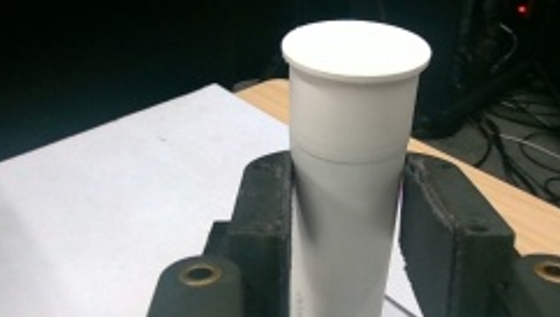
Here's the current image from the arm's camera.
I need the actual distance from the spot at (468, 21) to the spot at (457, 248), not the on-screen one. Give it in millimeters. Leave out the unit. 1670
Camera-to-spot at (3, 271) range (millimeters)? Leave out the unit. 338
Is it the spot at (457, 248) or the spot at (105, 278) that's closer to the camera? spot at (457, 248)
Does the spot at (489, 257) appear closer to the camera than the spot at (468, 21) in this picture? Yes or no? yes
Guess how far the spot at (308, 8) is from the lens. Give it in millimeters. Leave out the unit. 1418
